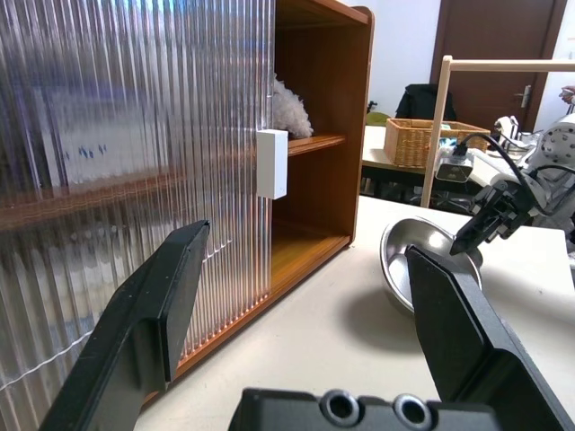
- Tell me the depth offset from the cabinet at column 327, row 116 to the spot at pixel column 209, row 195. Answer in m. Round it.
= -0.21
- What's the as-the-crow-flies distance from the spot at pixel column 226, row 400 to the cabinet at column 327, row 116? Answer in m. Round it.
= 0.36
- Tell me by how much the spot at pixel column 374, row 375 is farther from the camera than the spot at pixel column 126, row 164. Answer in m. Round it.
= 0.09
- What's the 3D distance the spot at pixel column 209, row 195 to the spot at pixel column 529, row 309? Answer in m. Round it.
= 0.37
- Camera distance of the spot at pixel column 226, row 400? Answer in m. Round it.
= 0.27
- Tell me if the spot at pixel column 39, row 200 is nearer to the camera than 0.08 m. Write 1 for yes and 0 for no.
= 0
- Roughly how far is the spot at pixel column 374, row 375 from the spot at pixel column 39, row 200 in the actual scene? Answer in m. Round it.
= 0.28
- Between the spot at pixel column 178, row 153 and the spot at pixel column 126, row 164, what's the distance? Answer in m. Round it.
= 0.04
